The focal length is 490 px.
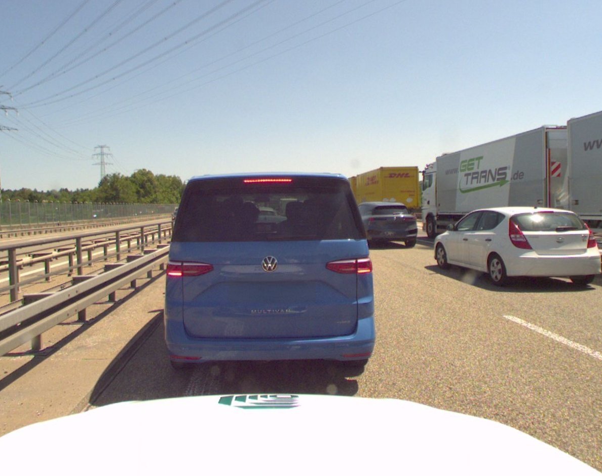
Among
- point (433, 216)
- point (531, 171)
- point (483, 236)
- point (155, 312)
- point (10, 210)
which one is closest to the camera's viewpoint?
point (155, 312)

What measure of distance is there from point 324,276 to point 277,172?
1.23 metres

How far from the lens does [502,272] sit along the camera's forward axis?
31.1 ft

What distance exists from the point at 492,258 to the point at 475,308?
103 inches

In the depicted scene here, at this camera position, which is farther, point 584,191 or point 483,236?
point 584,191

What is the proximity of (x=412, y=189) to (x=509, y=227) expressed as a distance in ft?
78.1

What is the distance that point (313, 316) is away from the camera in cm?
421

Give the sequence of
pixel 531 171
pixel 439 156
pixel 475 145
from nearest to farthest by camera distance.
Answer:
pixel 531 171
pixel 475 145
pixel 439 156

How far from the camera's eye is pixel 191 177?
13.6ft

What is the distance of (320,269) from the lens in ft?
13.7

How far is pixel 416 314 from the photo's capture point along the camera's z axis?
7182mm

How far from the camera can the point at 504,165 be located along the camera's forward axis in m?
16.5

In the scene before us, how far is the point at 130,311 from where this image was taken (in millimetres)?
6905

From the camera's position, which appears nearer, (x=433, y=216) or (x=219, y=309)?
(x=219, y=309)

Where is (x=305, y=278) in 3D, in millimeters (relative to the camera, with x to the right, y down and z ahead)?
(16, 335, 4233)

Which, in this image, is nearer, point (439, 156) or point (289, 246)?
point (289, 246)

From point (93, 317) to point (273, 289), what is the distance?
3466 mm

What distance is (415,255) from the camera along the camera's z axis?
50.9 ft

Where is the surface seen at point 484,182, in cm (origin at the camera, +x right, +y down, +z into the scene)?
(630, -195, 1793)

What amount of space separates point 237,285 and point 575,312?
5.51 metres

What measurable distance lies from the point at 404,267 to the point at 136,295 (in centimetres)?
704

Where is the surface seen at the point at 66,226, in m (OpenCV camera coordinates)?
(-27.78, -1.28, 55.20)

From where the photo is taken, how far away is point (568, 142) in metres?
13.2
